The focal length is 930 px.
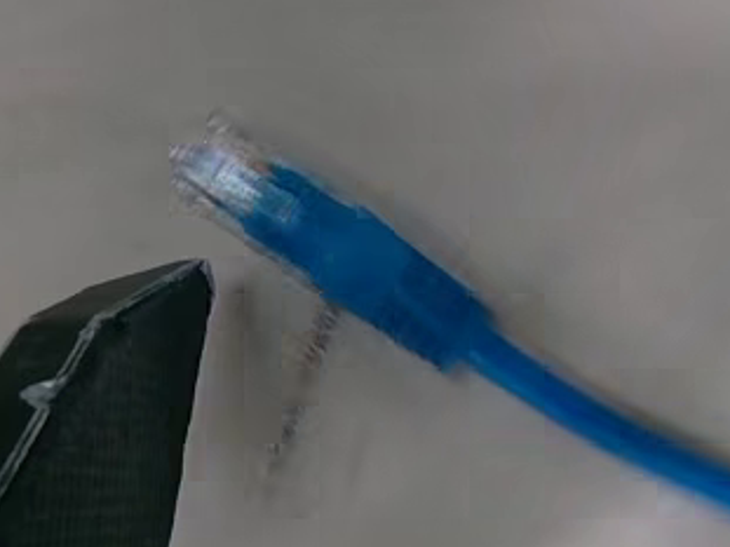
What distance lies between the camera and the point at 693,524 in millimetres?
109

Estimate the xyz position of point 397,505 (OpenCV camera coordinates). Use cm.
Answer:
(0.4, 2.6, 10.9)

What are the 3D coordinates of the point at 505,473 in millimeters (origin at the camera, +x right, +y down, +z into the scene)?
(17, 23, 110)

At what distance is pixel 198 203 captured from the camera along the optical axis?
0.117 m

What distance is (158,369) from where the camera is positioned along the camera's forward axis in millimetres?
89

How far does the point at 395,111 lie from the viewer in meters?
0.120

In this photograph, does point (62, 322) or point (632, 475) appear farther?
point (632, 475)

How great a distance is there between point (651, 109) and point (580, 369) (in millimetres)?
38

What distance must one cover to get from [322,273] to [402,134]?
0.070ft

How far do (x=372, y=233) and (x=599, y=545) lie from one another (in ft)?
0.151

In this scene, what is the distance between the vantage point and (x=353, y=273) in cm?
11.4

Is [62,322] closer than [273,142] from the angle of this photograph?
Yes

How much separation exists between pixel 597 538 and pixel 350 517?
2.9cm

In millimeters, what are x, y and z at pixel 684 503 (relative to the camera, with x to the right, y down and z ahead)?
(38, 27, 109)

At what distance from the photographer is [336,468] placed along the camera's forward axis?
11.0 centimetres

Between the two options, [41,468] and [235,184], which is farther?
[235,184]

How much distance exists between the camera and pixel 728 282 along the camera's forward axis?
0.380ft

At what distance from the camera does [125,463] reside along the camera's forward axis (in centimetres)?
8.2

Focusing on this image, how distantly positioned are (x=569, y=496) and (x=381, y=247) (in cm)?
3.7

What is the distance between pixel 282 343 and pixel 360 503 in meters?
0.021

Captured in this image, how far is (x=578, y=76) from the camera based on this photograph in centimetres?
12.3
